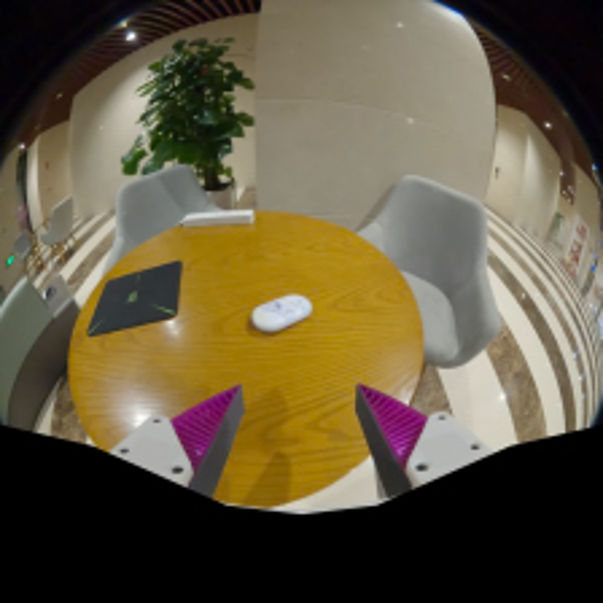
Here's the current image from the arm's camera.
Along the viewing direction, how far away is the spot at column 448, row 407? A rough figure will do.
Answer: 1.04 m
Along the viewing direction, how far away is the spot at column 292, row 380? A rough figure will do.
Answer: 0.33 m
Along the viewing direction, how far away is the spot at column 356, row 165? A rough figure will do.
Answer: 1.01 m
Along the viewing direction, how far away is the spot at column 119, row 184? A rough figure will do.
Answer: 2.84 m
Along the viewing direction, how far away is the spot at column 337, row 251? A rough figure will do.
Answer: 0.58 m
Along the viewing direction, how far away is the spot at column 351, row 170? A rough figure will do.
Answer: 1.03 m
